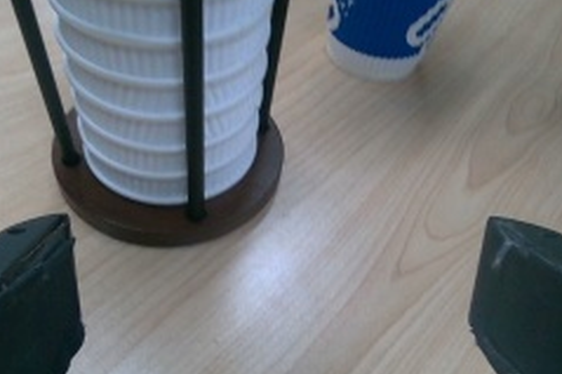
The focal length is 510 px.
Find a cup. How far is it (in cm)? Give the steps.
Location: (389, 10)
Opposite edges: (328, 24), (438, 24)
Size in the image = 438 - 328 = 110 px
Actual size ≈ 6.0 cm
Depth = focal length × actual size / size in the image = 510 × 6.0 / 110 = 27.8 cm
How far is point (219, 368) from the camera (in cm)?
18.9
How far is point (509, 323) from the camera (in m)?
0.090
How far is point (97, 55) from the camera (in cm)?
16.6
